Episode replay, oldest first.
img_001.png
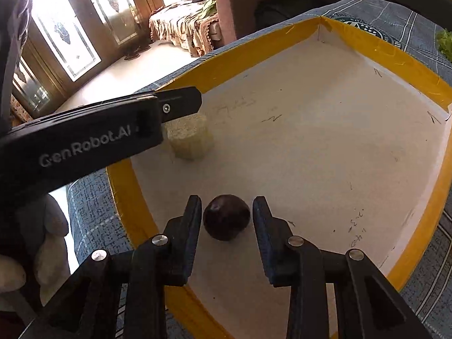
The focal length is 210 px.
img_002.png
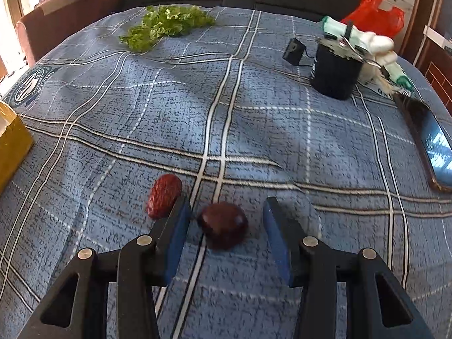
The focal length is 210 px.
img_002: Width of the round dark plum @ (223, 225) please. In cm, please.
About 2.5 cm across.

